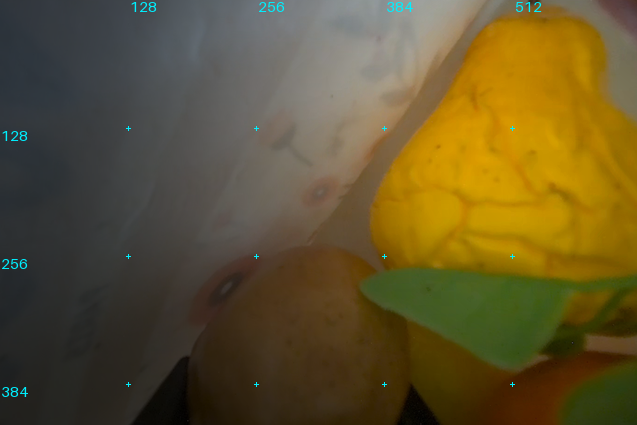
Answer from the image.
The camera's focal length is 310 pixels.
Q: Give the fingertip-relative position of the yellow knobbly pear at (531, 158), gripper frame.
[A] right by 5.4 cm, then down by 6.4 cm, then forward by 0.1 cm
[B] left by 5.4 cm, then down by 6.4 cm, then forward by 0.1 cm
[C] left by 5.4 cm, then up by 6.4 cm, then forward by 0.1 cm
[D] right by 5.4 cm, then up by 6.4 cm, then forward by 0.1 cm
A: D
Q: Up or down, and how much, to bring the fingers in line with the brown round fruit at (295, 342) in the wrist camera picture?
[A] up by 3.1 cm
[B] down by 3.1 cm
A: A
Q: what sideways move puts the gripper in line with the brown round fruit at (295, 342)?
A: Right by 0.4 cm
